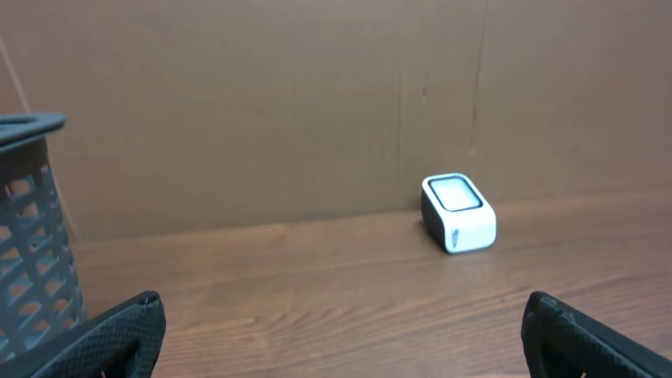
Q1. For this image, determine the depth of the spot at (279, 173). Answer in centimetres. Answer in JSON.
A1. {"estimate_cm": 65.0}

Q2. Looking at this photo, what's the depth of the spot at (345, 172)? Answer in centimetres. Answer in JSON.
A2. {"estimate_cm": 66.0}

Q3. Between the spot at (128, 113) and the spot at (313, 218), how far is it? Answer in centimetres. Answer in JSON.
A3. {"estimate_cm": 37.9}

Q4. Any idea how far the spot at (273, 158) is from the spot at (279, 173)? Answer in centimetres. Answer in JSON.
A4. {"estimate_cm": 3.3}

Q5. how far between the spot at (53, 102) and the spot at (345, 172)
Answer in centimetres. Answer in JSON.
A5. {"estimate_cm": 51.6}

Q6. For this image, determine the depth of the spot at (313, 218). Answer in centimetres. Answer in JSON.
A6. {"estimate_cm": 68.7}

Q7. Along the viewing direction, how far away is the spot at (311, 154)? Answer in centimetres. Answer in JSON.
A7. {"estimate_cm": 64.1}

